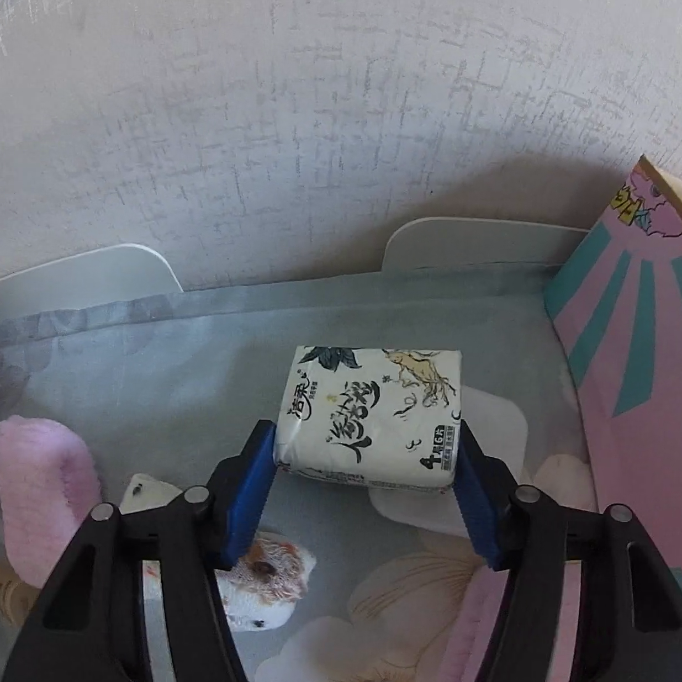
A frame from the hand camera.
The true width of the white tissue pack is 2.3 inches.
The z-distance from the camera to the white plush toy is 3.2 inches.
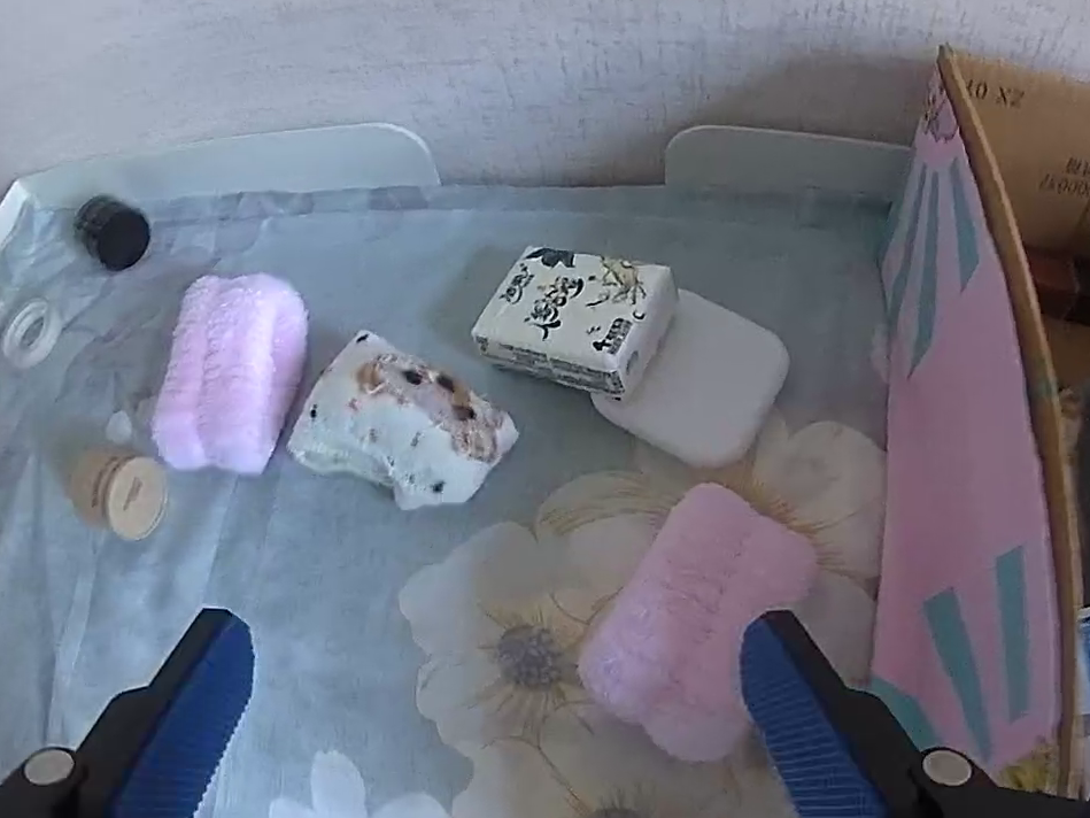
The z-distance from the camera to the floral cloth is 9.5 inches.
